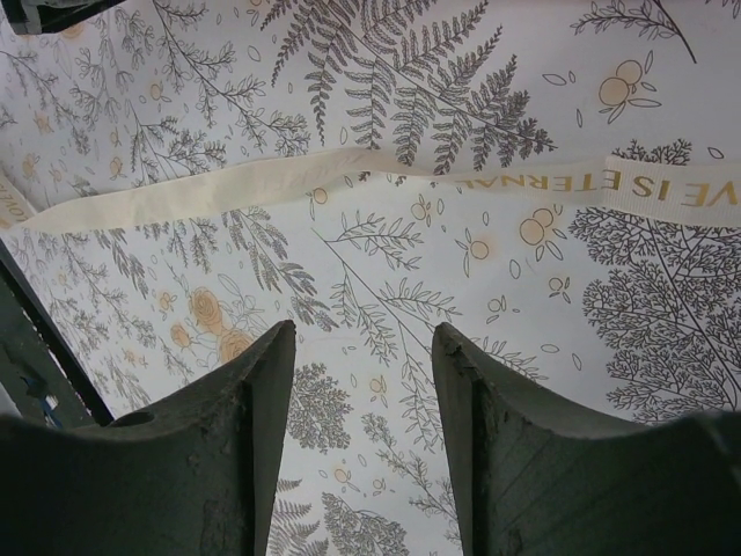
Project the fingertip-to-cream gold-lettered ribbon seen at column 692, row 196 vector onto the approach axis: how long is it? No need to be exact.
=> 4 centimetres.
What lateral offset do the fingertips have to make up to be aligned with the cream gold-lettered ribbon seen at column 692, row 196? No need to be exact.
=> Right 12 centimetres.
